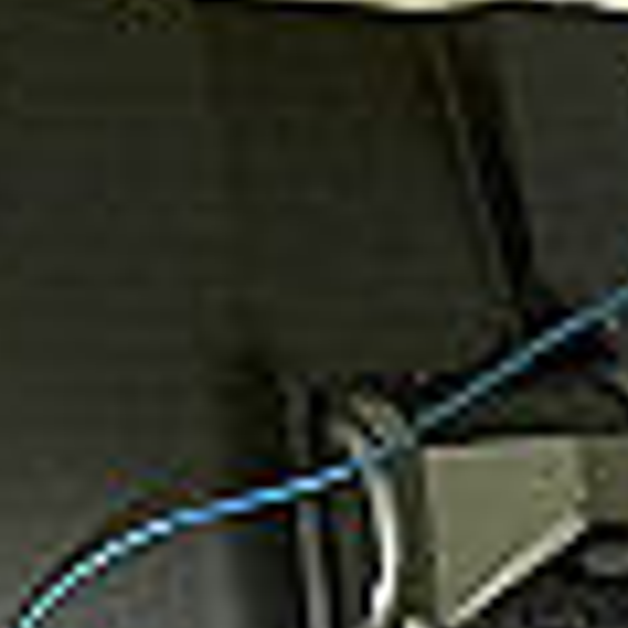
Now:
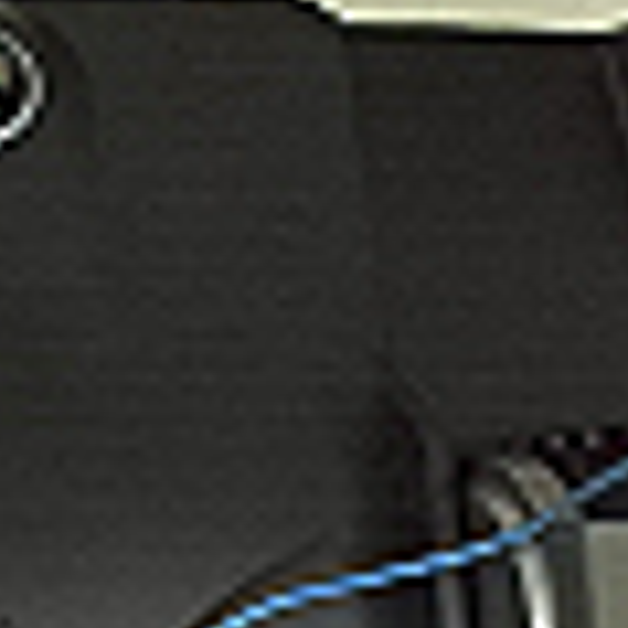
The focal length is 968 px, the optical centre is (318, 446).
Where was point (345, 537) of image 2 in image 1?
[214, 467]
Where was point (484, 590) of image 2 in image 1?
[336, 510]
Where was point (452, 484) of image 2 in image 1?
[307, 420]
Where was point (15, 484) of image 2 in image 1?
out of view
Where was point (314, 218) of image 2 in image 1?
[176, 176]
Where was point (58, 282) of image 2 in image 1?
out of view
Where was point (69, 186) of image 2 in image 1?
out of view
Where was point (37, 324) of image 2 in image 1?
out of view
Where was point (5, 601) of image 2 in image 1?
out of view
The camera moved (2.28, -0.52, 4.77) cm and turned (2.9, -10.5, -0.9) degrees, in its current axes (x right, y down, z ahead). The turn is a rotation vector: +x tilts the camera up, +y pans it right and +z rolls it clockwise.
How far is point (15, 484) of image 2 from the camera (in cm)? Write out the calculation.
In image 1: out of view, so can't triangulate
Depth by eye: about 39.7 cm
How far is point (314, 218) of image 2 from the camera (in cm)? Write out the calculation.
In image 1: (176, 176)
Lens distortion: small
Corrected for the turn = (176, 176) rotated by (-2.9, 10.5, 0.9) degrees = (359, 230)
Shift in x = 359 - 314 = 45 px
Pixels from centre = 359 - 318 = 41 px
Depth = (focal length * move right - pixels from centre * move ahead) / shift = (968 * 2.28 - 41 * 4.77) / 45 = (2207.04 - 195.57) / 45 = 2011.47 / 45 = 44.7 cm
